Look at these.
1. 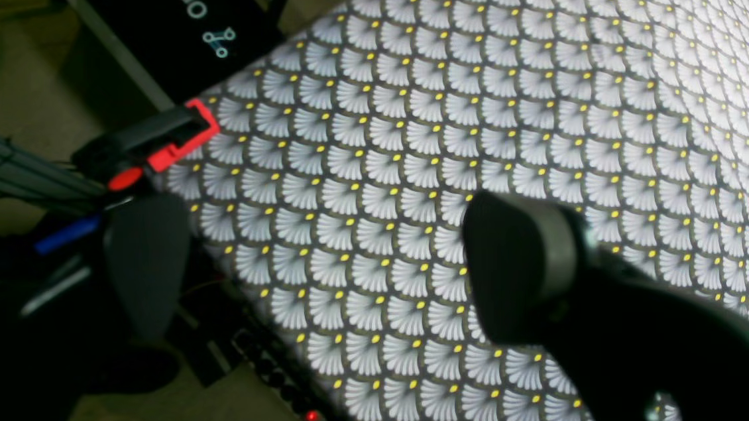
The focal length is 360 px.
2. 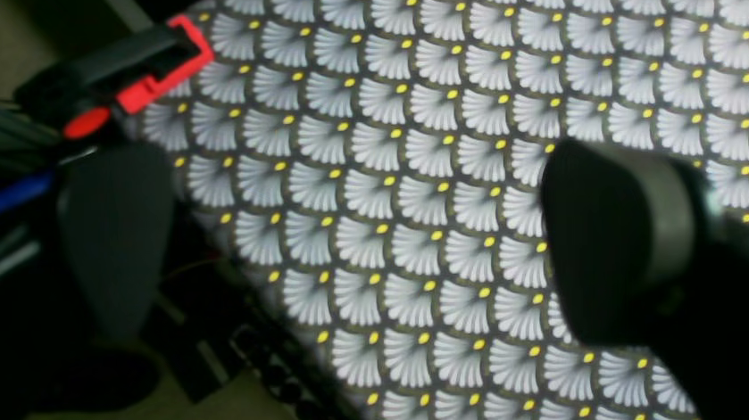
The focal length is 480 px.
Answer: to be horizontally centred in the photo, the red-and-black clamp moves right.
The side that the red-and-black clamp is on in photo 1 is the left.
